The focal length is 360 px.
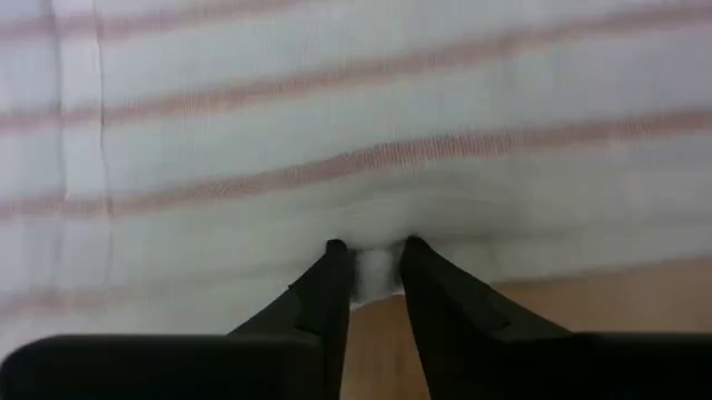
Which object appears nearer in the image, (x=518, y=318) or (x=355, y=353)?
(x=518, y=318)

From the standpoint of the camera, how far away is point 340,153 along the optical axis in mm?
108

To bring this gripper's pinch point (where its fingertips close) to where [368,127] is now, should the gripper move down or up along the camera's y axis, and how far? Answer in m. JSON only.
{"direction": "up", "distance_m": 0.040}

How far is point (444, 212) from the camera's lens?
0.342 feet

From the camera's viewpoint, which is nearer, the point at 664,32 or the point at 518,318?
the point at 518,318

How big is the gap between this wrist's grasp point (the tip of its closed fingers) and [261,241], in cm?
3.9

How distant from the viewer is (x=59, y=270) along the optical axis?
114mm

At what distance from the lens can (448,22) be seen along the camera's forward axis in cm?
10.6

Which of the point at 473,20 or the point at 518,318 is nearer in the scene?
the point at 518,318

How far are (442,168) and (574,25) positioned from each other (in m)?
0.06

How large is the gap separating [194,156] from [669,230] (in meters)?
0.14

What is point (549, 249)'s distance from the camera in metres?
0.10

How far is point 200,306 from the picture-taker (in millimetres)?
111

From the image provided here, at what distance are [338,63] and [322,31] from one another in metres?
0.01

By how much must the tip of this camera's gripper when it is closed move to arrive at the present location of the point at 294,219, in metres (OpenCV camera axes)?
(-0.028, -0.013, 0.001)

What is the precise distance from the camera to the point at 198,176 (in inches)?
4.43

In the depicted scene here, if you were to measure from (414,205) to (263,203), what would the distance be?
0.04 m

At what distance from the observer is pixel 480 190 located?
0.10 metres

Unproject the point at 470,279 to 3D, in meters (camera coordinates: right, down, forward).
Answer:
(0.026, 0.017, 0.080)

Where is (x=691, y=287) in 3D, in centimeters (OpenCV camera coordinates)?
(8.8, 2.2, 9.3)

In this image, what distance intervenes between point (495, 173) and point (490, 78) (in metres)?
0.03

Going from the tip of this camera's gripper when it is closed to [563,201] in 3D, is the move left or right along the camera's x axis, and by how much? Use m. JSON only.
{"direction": "right", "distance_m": 0.047}

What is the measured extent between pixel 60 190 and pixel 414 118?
0.12 meters

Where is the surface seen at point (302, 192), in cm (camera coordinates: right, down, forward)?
(-1.5, -0.2, 10.9)

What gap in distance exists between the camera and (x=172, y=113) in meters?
0.11
